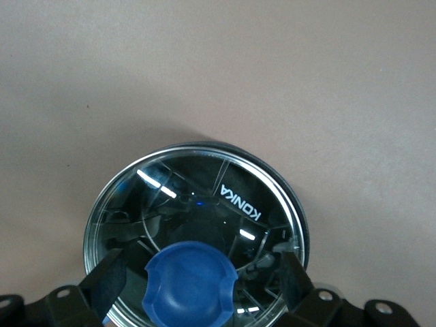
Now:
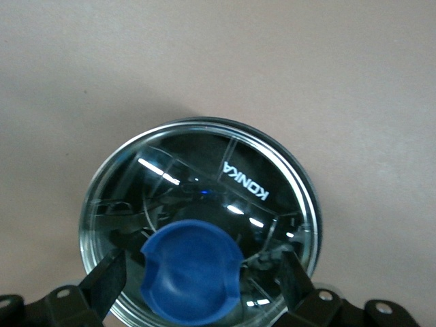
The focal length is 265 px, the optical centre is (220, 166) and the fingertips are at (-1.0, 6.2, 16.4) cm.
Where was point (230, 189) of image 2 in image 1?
[224, 203]
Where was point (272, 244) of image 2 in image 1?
[262, 255]
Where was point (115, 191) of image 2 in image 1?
[114, 201]
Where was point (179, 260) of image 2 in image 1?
[179, 277]
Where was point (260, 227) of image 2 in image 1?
[252, 240]
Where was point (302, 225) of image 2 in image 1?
[292, 237]
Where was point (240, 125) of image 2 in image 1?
[236, 150]
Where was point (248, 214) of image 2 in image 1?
[241, 227]
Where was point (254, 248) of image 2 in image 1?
[246, 261]
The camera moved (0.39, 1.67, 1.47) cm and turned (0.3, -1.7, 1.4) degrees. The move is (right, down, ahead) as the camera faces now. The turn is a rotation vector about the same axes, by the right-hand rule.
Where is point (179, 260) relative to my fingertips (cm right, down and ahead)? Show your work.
In image 1: (179, 277)
Lens distortion: small
Without the rotation = (179, 277) rotated by (-0.3, 1.7, -1.4) degrees = (190, 279)
Disparity in y = 279 − 260 = 19 px
Pixels from centre = 279 − 166 = 113 px
Depth = (focal length × move down − pixels from centre × move ahead) ÷ disparity = (265 × 1.67 − 113 × 1.47) ÷ 19 = (442.55 − 166.11) ÷ 19 = 276.44 ÷ 19 = 14.5 cm
Right of the camera = (x − centre x) × depth ÷ focal length = (179 − 220) × 14.5 ÷ 265 = -2.2 cm
Down from the camera = (y − centre y) × depth ÷ focal length = (260 − 166) × 14.5 ÷ 265 = 5.1 cm
From the fingertips = (right, down, depth) − fingertips = (-2.2, 5.1, 14.5) − (-1.0, 6.2, 16.4) = (-1.2, -1.1, -1.9) cm
Would the fingertips close on that exact spot? maybe
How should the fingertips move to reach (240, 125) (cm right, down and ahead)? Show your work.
In image 1: (236, 150)
Lens distortion: small
Without the rotation = (236, 150) rotated by (-0.3, 1.7, -1.4) degrees = (244, 151)
Disparity in y = 151 − 125 = 26 px
Pixels from centre = 151 − 166 = -15 px
Depth = (focal length × move down − pixels from centre × move ahead) ÷ disparity = (265 × 1.67 − (-15) × 1.47) ÷ 26 = (442.55 − (-22.05)) ÷ 26 = 464.6 ÷ 26 = 17.9 cm
Right of the camera = (x − centre x) × depth ÷ focal length = (240 − 220) × 17.9 ÷ 265 = 1.4 cm
Down from the camera = (y − centre y) × depth ÷ focal length = (125 − 166) × 17.9 ÷ 265 = -2.8 cm
From the fingertips = (right, down, depth) − fingertips = (1.4, -2.8, 17.9) − (-1.0, 6.2, 16.4) = (2.4, -9.0, 1.5) cm
Would the fingertips close on that exact spot? no
